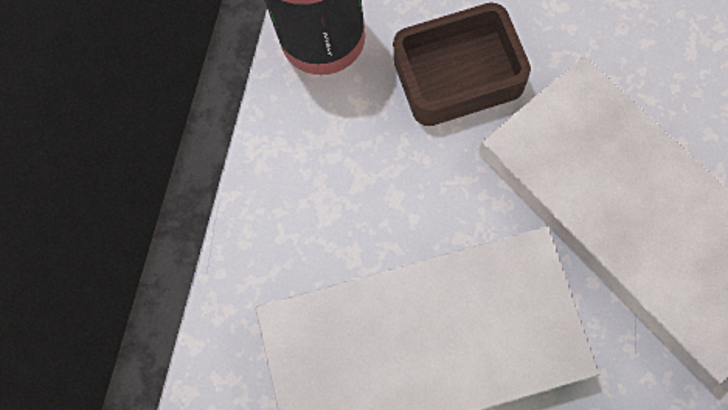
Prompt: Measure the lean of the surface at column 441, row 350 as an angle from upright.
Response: 90°

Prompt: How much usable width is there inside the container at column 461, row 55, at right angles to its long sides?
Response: 2.0 in

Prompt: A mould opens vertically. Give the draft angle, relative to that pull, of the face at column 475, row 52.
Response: 90°

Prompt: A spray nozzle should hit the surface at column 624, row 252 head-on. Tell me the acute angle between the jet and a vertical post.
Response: 0°

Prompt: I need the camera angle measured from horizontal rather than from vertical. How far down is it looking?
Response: 72°

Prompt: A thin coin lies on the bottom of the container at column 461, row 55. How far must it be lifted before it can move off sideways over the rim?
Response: 0.7 in

